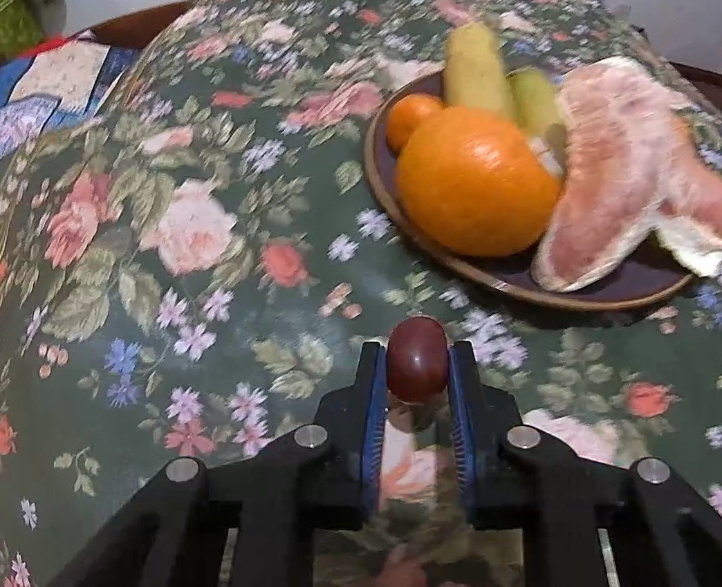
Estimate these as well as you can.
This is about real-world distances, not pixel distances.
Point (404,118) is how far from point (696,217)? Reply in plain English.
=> As the crow flies, point (696,217) to point (404,118) is 0.15 metres.
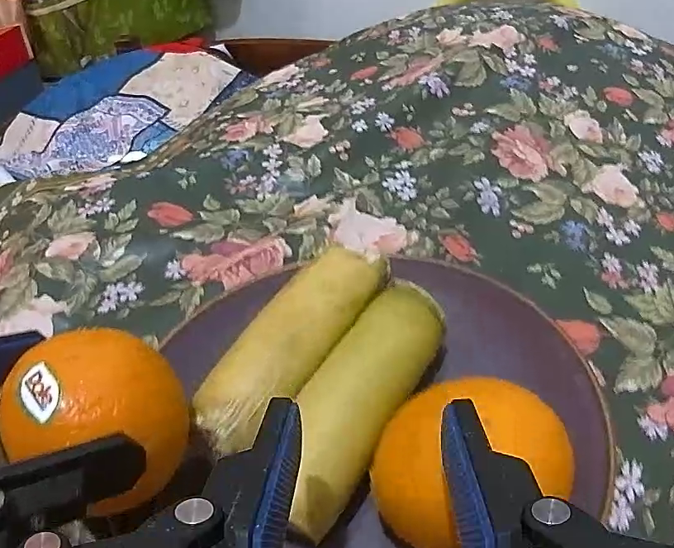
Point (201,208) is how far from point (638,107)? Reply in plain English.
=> As the crow flies, point (638,107) to point (201,208) is 0.36 metres.
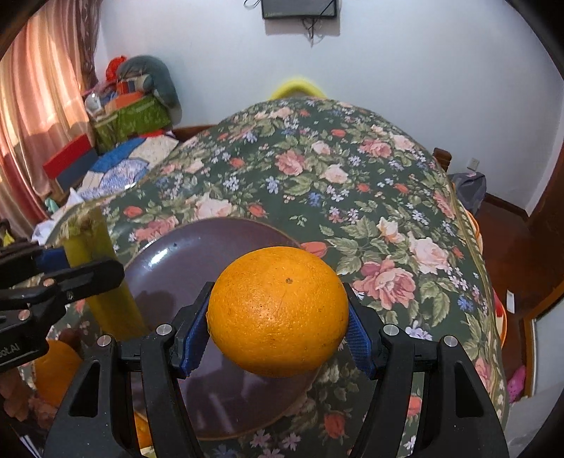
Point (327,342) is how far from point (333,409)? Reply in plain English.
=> As the crow flies, point (333,409) to point (327,342) is 0.09 metres.
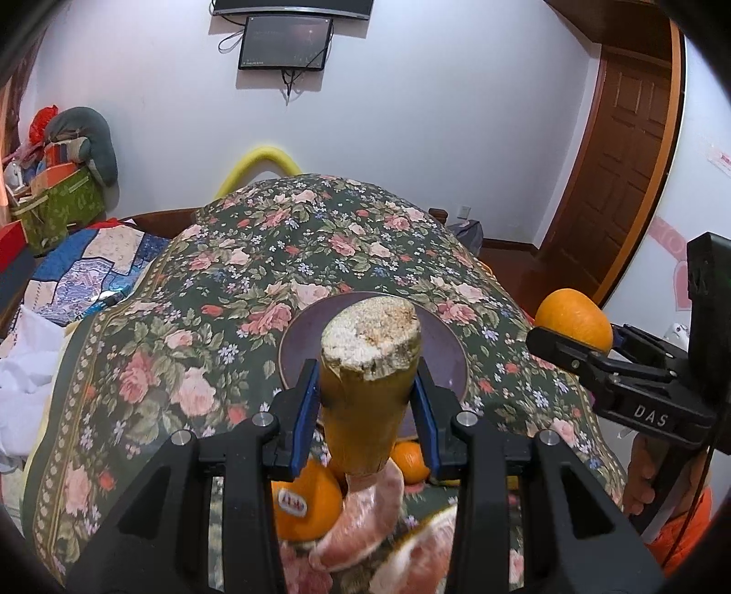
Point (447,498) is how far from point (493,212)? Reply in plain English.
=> As the crow flies, point (493,212) to point (447,498) is 1.98 metres.
